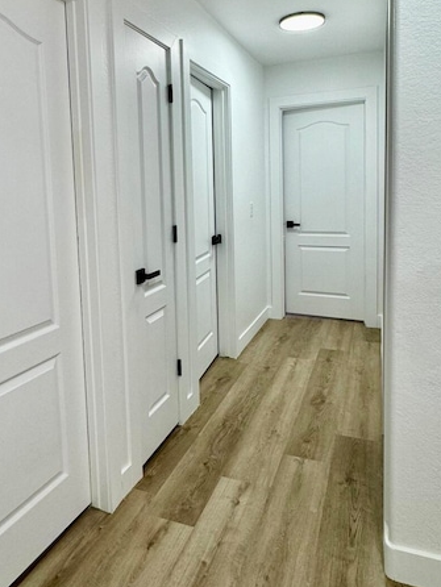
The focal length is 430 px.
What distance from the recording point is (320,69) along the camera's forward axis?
361 cm

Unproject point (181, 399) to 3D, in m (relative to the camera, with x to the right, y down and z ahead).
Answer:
(-0.24, 0.56, 2.52)

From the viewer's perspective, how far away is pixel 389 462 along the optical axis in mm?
1604

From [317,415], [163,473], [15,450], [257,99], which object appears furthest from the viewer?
[257,99]

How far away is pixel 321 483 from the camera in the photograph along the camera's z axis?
82.4 inches

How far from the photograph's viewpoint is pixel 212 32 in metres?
2.61

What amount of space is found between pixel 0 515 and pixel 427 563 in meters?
1.39

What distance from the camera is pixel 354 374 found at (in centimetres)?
316

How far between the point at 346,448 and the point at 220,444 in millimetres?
631

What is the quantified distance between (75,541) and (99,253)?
1091 millimetres

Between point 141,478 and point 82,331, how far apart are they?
82 centimetres

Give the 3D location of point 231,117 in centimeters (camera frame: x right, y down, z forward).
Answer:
(7, -132, 300)

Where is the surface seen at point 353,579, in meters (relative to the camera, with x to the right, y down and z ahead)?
(0.43, 0.92, 1.65)

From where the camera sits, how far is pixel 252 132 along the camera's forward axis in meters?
3.55

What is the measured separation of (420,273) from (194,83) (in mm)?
2016

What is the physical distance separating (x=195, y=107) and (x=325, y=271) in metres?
2.21

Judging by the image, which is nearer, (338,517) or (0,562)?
(0,562)

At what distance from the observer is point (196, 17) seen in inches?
92.9

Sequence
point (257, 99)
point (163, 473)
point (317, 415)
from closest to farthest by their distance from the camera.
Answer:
point (163, 473), point (317, 415), point (257, 99)

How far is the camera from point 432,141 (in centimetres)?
130

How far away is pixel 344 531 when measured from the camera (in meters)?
1.85

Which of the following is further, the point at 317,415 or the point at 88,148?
the point at 317,415
